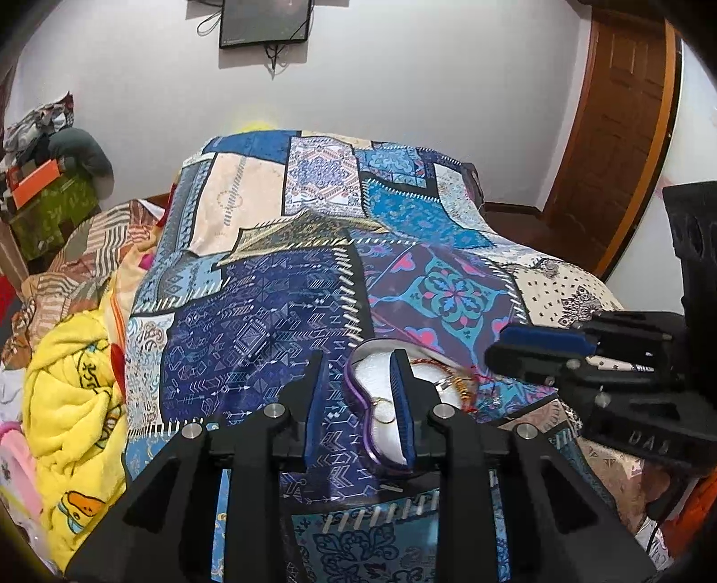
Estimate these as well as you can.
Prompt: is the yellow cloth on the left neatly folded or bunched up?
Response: bunched up

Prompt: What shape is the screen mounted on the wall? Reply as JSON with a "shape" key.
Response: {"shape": "rectangular"}

Prompt: Identify whichever of the spot at pixel (203, 146) and the heart-shaped jewelry box at (375, 382) lies farther from the camera.
Response: The spot at pixel (203, 146).

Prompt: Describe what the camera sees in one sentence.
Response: Black gripper fingers are in front of a bed with a mostly blue patchwork cover, where a purple-rimmed container of jewelry sits, with piled fabrics on the left and a wooden door on the right.

Prompt: What is the Euclidean distance between the patchwork bedspread at (278, 314) and the spot at pixel (566, 137)? I need it in inches.
Response: Around 91.2 inches.

Prompt: Could you estimate how far the patchwork bedspread at (278, 314) is from the camera? I need it in inches.
Response: Around 9.2 inches.

